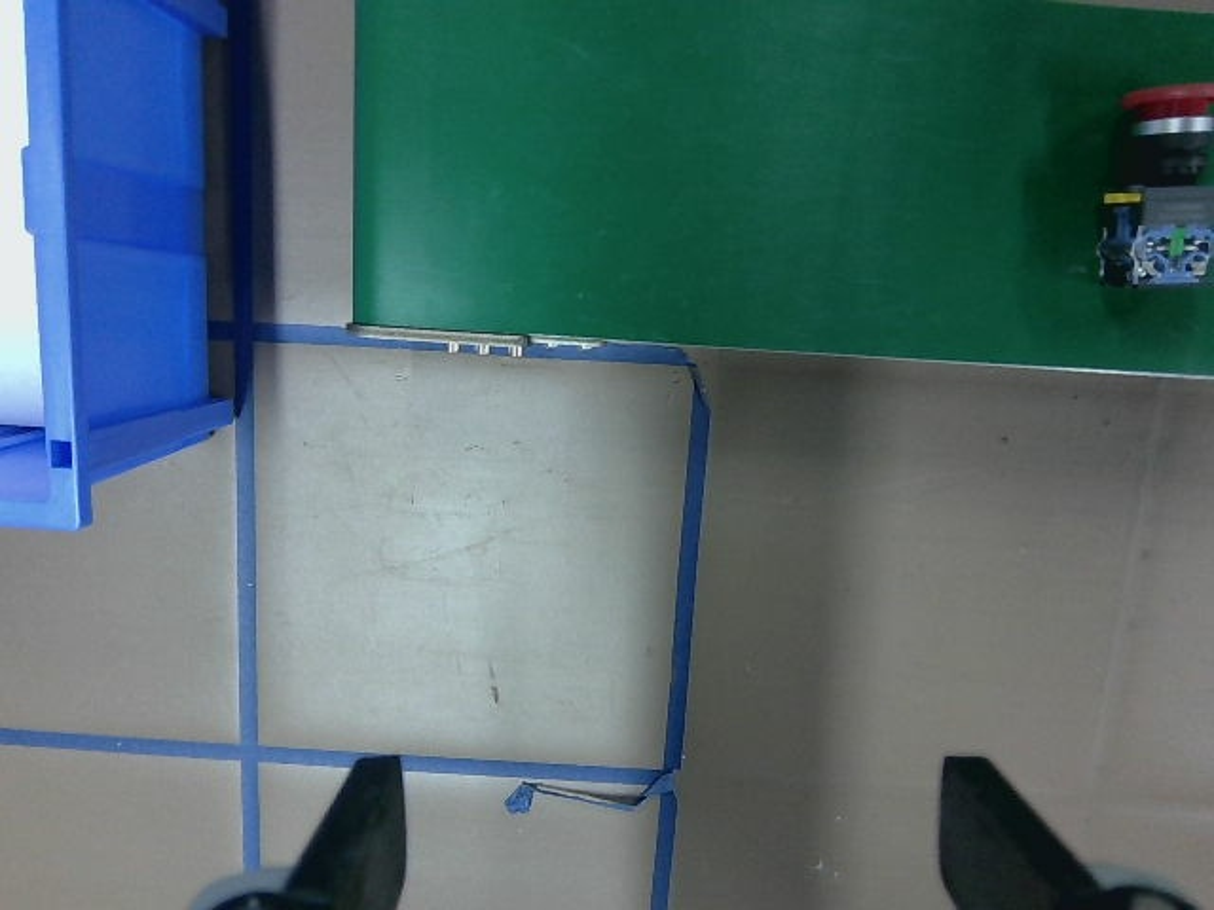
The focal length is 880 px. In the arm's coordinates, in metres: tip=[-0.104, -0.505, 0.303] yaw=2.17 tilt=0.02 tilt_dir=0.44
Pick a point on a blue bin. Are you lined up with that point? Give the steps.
Blue bin: at (116, 175)
Where the gripper would land: (641, 487)
Gap right in the picture ≈ -0.214 m
Gap up in the picture ≈ 0.149 m
Picture right, in the arm's axes = (cos(yaw), sin(yaw)) = (cos(2.17), sin(2.17)) = (-0.564, 0.826)
Picture up, in the arm's axes = (-sin(yaw), cos(yaw)) = (-0.826, -0.564)
Move = gap right × picture right + gap up × picture up = -0.214 × (-0.564, 0.826) + 0.149 × (-0.826, -0.564) = (-0.002, -0.261) m
Target = tip + move = (-0.104, -0.505) + (-0.002, -0.261) = (-0.106, -0.766) m
Length of the move = √((-0.002)² + (-0.261)²) = 0.261 m
Lined up (within 0.02 m)? 0.261 ≥ 0.02, so no
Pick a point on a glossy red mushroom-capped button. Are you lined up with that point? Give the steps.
Glossy red mushroom-capped button: at (1182, 99)
Where the gripper would land: (641, 487)
Gap right in the picture ≈ 0.216 m
Gap up in the picture ≈ 0.169 m
Picture right, in the arm's axes = (cos(yaw), sin(yaw)) = (cos(2.17), sin(2.17)) = (-0.564, 0.826)
Picture up, in the arm's axes = (-sin(yaw), cos(yaw)) = (-0.826, -0.564)
Move = gap right × picture right + gap up × picture up = 0.216 × (-0.564, 0.826) + 0.169 × (-0.826, -0.564) = (-0.261, 0.083) m
Target = tip + move = (-0.104, -0.505) + (-0.261, 0.083) = (-0.365, -0.422) m
Length of the move = √((-0.261)² + 0.083²) = 0.274 m
Lined up (within 0.02 m)? 0.274 ≥ 0.02, so no
